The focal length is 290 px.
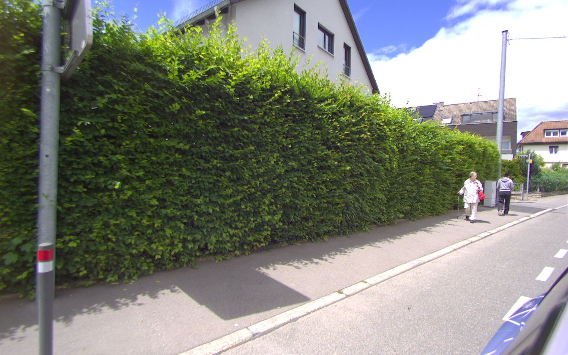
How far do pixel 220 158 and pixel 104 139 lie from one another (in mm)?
1589

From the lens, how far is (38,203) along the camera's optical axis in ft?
10.3

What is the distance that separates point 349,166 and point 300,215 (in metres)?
1.39

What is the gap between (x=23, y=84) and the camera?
10.2 feet

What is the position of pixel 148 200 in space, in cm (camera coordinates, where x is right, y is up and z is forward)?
(-176, -34, 392)

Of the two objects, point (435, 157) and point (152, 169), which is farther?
point (435, 157)

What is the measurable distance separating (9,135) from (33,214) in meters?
0.82

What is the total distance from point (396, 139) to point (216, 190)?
501cm

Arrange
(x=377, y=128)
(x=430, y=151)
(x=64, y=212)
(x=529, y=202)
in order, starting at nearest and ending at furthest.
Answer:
(x=64, y=212) → (x=377, y=128) → (x=430, y=151) → (x=529, y=202)

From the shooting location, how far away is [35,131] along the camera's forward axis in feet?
10.2

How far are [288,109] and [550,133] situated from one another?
201 ft

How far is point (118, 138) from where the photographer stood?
12.1 ft

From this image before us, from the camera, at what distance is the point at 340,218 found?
6562 mm

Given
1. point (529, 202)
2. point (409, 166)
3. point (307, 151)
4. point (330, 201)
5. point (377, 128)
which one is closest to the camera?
point (307, 151)

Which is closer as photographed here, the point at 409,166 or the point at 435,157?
the point at 409,166

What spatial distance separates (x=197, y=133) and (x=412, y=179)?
7.05 m

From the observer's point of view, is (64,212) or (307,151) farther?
(307,151)

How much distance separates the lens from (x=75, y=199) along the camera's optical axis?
11.1 ft

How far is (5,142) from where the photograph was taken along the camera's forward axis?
302 centimetres

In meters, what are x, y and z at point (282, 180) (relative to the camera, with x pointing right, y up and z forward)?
(0.04, -0.11, 5.26)

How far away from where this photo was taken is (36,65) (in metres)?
3.12

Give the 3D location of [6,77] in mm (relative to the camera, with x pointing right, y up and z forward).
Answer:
(-2820, 958, 3020)

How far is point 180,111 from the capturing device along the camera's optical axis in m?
4.11
